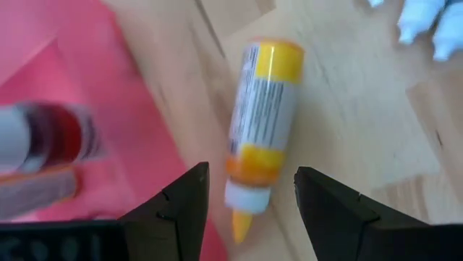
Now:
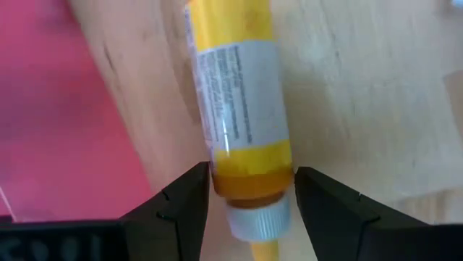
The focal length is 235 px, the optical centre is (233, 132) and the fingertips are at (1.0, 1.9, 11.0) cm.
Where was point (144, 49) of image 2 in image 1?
[188, 84]
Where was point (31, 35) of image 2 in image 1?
[110, 83]
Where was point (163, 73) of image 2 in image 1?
[201, 100]
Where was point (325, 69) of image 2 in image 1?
[319, 91]
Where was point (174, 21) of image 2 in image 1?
[209, 65]
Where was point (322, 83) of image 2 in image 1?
[318, 102]
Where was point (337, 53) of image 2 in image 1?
[327, 79]
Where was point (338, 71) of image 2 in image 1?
[329, 92]
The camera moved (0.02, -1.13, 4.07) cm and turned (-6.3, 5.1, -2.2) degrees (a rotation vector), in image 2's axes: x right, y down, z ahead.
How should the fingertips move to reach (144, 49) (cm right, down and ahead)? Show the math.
In image 1: (188, 84)
Lens distortion: small
Without the rotation = (188, 84) rotated by (6.3, -5.1, 2.2) degrees = (167, 53)
Parallax in x = 167 - 144 = 23 px
Pixels from centre = 167 - 233 = -66 px
Depth = (focal length × move right - pixels from centre × move ahead) / parallax = (235 × 0.02 - (-66) × 4.07) / 23 = (4.7 - (-268.62)) / 23 = 273.32 / 23 = 11.9 cm
Right of the camera = (x - centre x) × depth / focal length = (144 - 233) × 11.9 / 235 = -4.5 cm
Down from the camera = (y - centre y) × depth / focal length = (49 - 132) × 11.9 / 235 = -4.2 cm
Offset = (right, down, depth) - fingertips = (-4.5, -4.2, 11.9) - (1.0, 1.9, 11.0) = (-5.5, -6.1, 0.9) cm
If I closed now, would that point be between the fingertips? no
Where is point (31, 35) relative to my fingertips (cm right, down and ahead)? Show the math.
In image 1: (110, 83)
Lens distortion: small
Without the rotation = (110, 83) rotated by (6.3, -5.1, 2.2) degrees = (80, 46)
Parallax in x = 80 - 31 = 49 px
Pixels from centre = 80 - 233 = -153 px
Depth = (focal length × move right - pixels from centre × move ahead) / parallax = (235 × 0.02 - (-153) × 4.07) / 49 = (4.7 - (-622.71)) / 49 = 627.41 / 49 = 12.8 cm
Right of the camera ≈ -11.2 cm
Down from the camera ≈ -5.3 cm
Offset = (right, down, depth) - fingertips = (-11.2, -5.3, 12.8) - (1.0, 1.9, 11.0) = (-12.2, -7.2, 1.8) cm
If I closed now, would that point be between the fingertips? no
